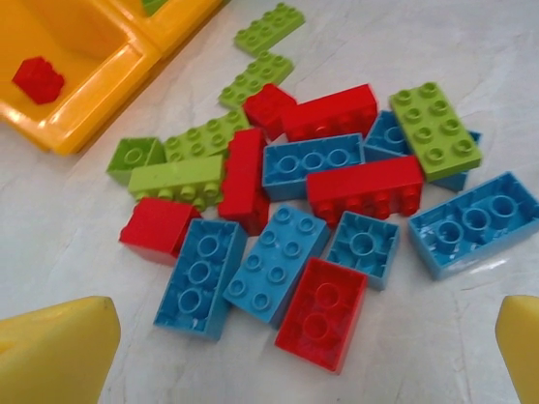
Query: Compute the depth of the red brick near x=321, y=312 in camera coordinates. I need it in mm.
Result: It's about 188mm away.
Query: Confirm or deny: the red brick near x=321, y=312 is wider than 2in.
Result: no
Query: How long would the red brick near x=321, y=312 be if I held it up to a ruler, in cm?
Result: close to 4.7cm
